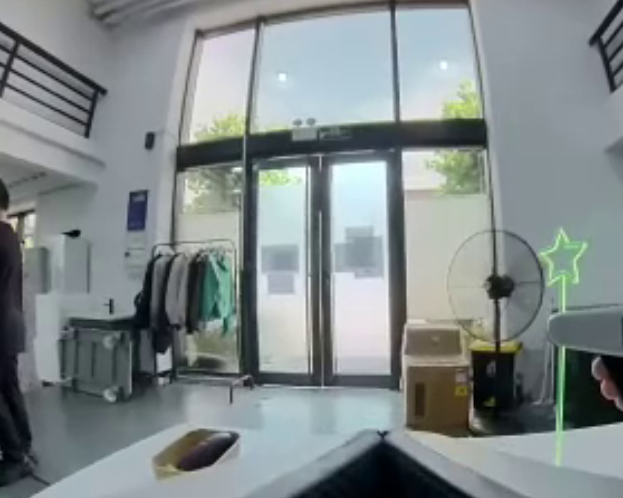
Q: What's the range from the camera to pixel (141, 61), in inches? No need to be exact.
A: It's 171 in away.
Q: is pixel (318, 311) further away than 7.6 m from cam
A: nope
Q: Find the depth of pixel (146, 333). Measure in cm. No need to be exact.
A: Close to 368 cm.
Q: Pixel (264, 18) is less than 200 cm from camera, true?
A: nope
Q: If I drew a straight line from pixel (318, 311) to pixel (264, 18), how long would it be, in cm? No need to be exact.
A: The distance is about 396 cm.
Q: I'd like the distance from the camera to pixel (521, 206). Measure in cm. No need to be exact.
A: Estimated at 286 cm.
